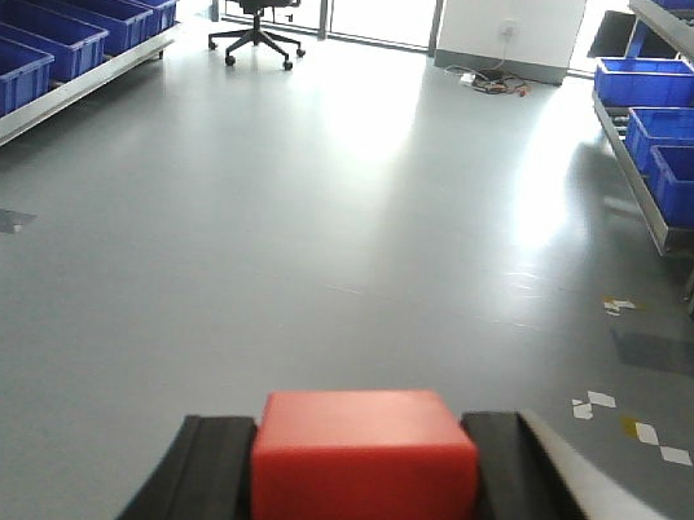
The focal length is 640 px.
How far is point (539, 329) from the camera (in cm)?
195.1
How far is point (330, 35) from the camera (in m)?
4.785
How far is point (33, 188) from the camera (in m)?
2.334
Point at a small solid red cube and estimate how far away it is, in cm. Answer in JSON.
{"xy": [365, 475], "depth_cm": 9.0}
